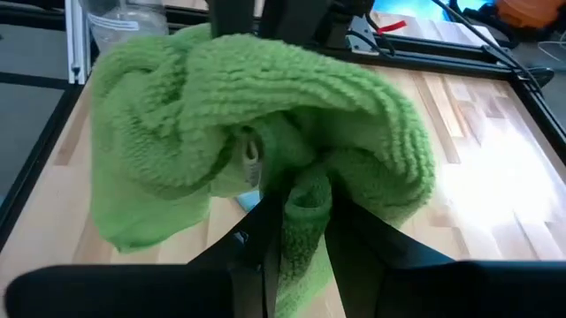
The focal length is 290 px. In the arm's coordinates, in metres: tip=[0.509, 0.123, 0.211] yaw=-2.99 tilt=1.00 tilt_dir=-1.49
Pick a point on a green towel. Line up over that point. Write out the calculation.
Green towel: at (195, 94)
Going straight down, the gripper lands at: (309, 207)
Gap right in the picture ≈ -0.037 m
Gap up in the picture ≈ 0.005 m
Picture right, in the arm's axes = (cos(yaw), sin(yaw)) = (cos(-2.99), sin(-2.99)) = (-0.989, -0.151)
Picture up, in the arm's axes = (-sin(yaw), cos(yaw)) = (0.151, -0.989)
Move = gap right × picture right + gap up × picture up = -0.037 × (-0.989, -0.151) + 0.005 × (0.151, -0.989) = (0.037, 0.001) m
New position = tip + move = (0.509, 0.123) + (0.037, 0.001) = (0.546, 0.124) m
Length of the move = √(0.037² + 0.001²) = 0.037 m
Lined up before the move (within 0.02 m)? 0.037 ≥ 0.02, so no
